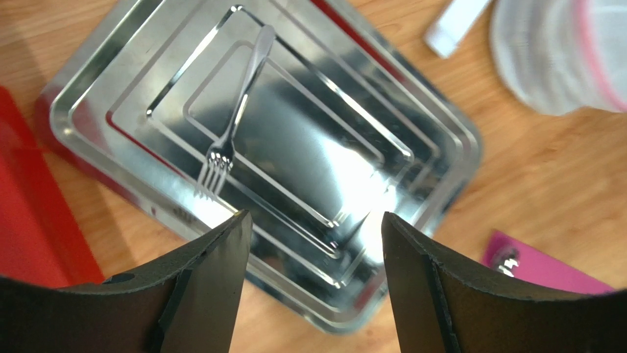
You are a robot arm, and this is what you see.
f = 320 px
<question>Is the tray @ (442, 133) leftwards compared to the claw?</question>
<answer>no</answer>
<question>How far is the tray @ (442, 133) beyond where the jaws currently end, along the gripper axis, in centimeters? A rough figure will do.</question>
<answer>17 cm</answer>
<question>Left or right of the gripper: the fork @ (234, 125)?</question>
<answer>left</answer>
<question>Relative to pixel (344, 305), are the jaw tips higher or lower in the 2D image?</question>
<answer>higher</answer>
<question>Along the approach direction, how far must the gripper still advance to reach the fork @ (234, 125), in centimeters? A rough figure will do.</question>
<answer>14 cm</answer>
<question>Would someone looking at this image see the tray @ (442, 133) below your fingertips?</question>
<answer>no</answer>
